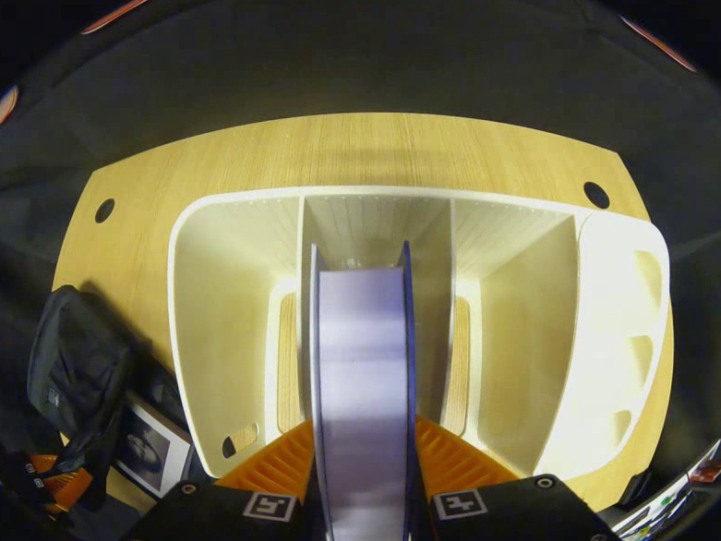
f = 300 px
pixel (523,223) z-depth (cm): 17.0
measured depth of pixel (280,488) (cm): 7.1
further back: pixel (443,102) or pixel (330,450): pixel (443,102)
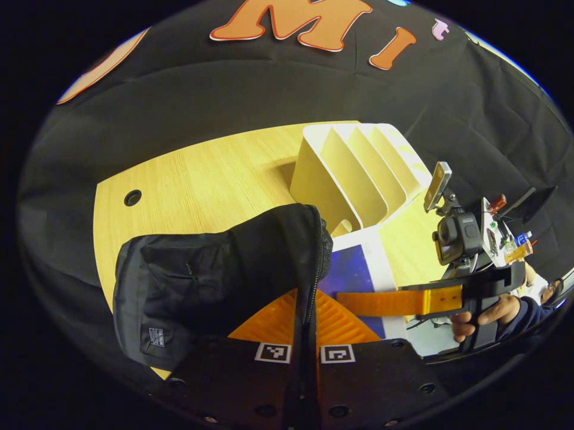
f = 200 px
pixel (406,166) z-depth (cm): 39.6
measured depth of pixel (213,113) (cm): 44.0
further back: pixel (324,298) or pixel (408,223): pixel (408,223)
